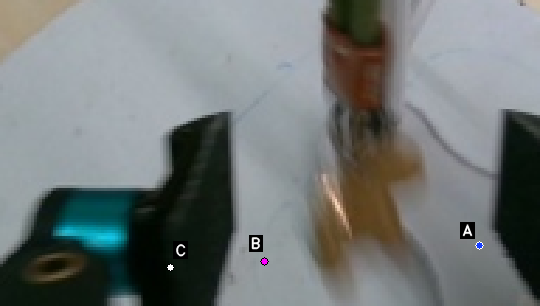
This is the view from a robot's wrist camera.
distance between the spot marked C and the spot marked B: 209 millimetres
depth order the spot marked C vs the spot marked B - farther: The spot marked B
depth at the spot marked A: 249 millimetres
